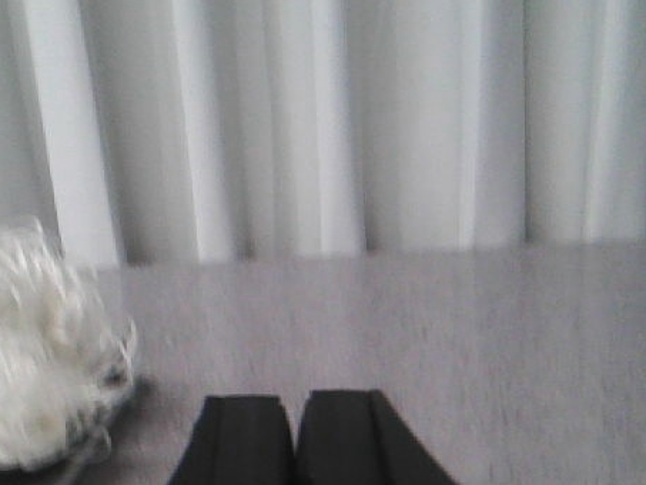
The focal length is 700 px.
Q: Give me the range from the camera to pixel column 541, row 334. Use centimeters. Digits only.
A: 51.4
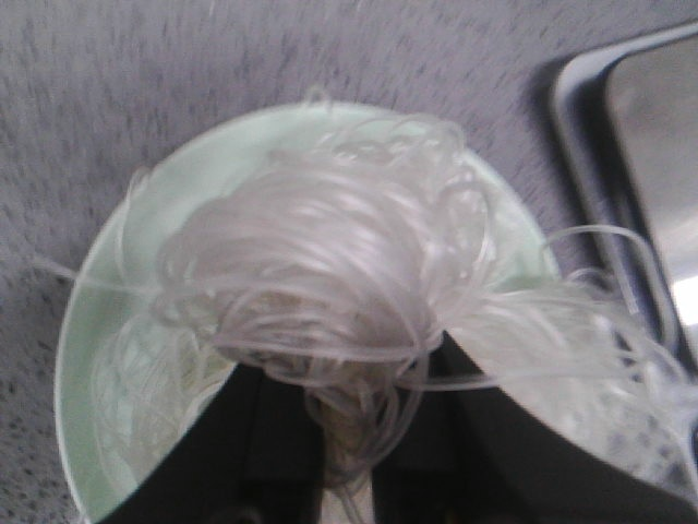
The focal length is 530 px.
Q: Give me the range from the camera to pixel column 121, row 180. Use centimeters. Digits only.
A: 19.4
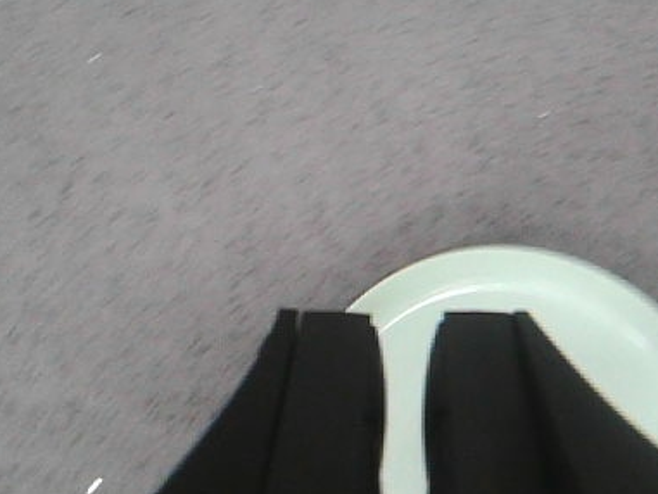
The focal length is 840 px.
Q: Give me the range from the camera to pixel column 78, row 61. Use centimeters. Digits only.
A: 46.0
